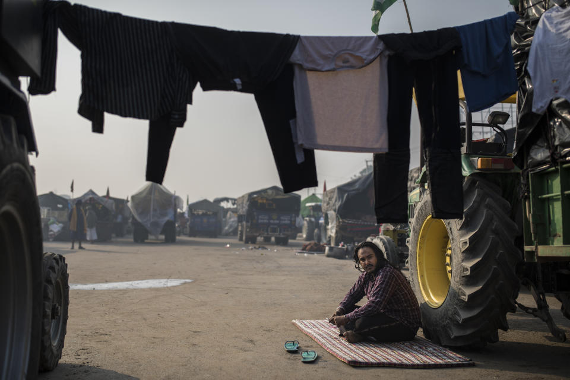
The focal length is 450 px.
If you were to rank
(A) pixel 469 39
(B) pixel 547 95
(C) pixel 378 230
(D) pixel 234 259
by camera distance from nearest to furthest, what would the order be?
(B) pixel 547 95
(A) pixel 469 39
(D) pixel 234 259
(C) pixel 378 230

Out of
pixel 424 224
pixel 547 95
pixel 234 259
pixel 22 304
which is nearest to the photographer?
pixel 22 304

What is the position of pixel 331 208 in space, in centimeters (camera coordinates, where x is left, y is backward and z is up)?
(-227, -2188, -91)

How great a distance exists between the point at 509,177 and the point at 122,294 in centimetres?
639

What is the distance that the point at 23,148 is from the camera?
227cm

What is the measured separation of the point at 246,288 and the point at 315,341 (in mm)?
4052

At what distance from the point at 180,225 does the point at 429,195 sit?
38.5 metres

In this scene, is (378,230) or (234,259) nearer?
(234,259)

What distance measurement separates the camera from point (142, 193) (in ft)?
83.5

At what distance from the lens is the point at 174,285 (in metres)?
9.05

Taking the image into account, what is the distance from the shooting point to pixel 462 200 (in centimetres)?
438

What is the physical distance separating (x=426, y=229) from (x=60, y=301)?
4091 mm

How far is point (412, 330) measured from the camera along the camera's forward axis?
4.80m

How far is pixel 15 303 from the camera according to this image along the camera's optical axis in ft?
7.88

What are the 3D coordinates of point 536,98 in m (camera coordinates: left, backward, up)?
(-2.07, -3.71, 0.76)

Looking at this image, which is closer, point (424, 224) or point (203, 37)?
point (203, 37)

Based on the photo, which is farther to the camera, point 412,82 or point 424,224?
point 424,224

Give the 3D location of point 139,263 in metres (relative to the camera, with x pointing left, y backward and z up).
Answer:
(4.36, -13.46, -2.19)

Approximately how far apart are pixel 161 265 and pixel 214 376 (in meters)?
9.75

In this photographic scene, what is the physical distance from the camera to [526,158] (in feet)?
12.9

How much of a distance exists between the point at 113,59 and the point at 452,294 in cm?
385

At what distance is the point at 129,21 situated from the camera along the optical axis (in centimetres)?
396

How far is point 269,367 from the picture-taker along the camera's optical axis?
403 centimetres
